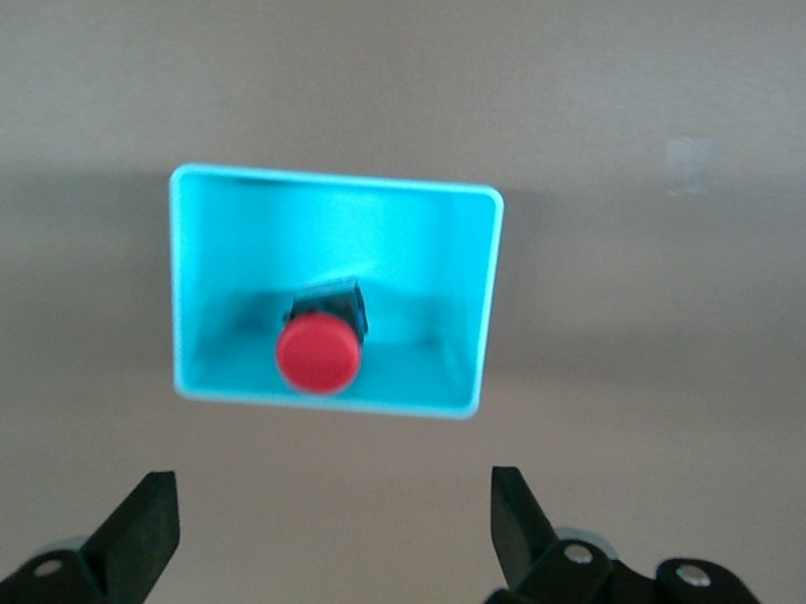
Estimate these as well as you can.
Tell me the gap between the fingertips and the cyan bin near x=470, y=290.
12.6 centimeters
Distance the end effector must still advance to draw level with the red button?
7.0 centimeters
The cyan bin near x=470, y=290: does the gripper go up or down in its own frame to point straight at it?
Up
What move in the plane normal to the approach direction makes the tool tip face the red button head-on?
Left by 1.3 centimeters, then up by 2.4 centimeters
